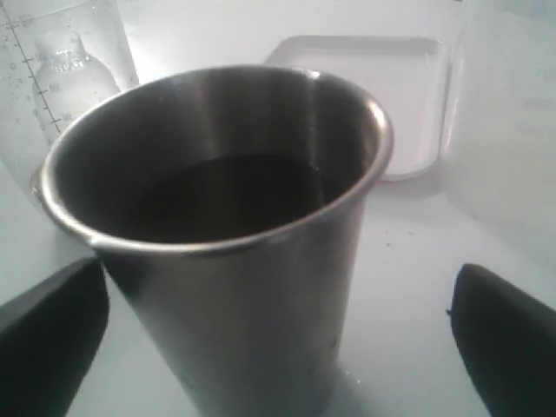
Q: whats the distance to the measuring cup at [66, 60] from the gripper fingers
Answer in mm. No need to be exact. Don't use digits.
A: one hundred sixty-nine millimetres
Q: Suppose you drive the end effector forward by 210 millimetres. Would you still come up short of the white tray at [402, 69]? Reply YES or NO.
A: YES
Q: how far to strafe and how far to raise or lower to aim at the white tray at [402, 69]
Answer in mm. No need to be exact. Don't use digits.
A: right one hundred twenty-eight millimetres and up thirty-five millimetres
